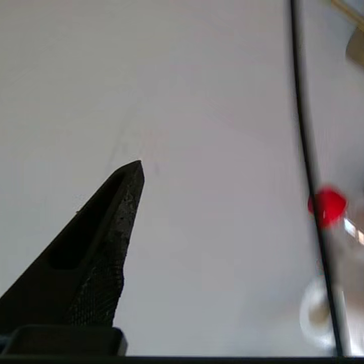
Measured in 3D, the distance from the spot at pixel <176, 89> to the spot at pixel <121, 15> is 124 millimetres.
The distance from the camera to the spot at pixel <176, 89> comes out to 466 millimetres.
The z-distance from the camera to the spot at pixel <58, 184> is 391 millimetres.
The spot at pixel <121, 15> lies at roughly 471 millimetres from the camera.
